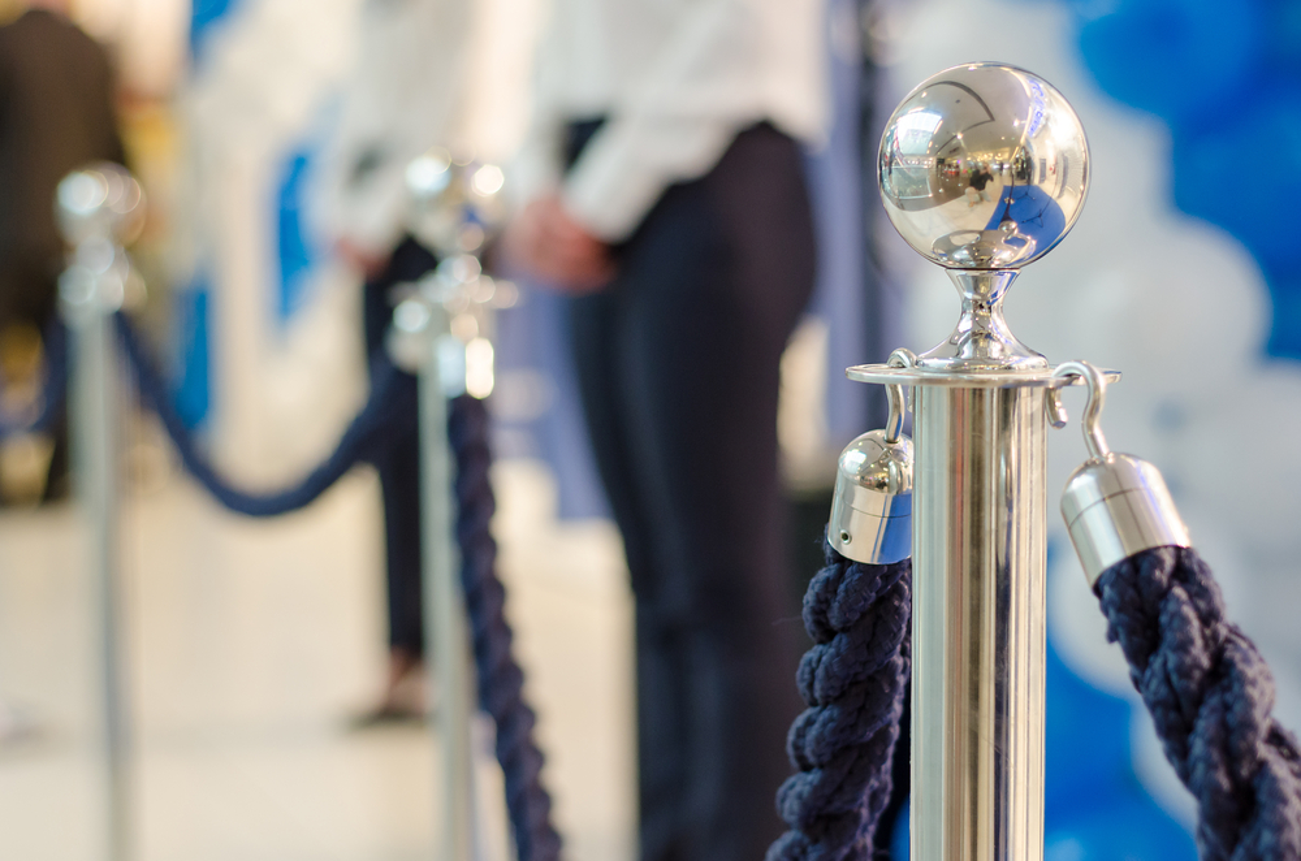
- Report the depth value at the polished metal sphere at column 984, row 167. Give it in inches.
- About 30.1 inches from the camera.
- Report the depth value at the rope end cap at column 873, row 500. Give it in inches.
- About 31.7 inches from the camera.
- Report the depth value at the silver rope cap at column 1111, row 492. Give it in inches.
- About 30.0 inches from the camera.
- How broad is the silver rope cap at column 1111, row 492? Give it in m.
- Looks like 0.041 meters.
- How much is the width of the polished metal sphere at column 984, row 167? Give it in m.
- Close to 0.082 meters.
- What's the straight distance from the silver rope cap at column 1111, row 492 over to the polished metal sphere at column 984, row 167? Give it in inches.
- My estimate is 5.4 inches.
